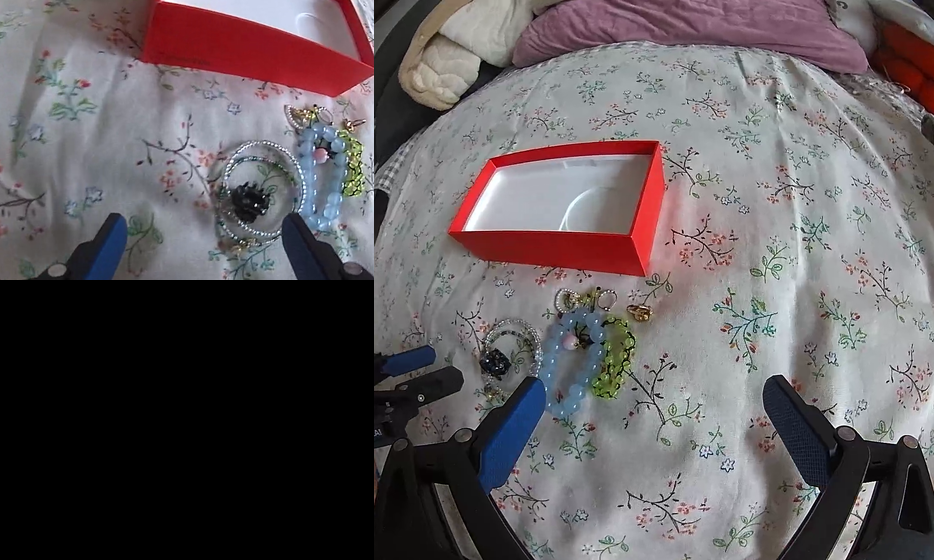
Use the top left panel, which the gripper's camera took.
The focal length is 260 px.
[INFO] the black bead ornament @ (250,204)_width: 23 mm.
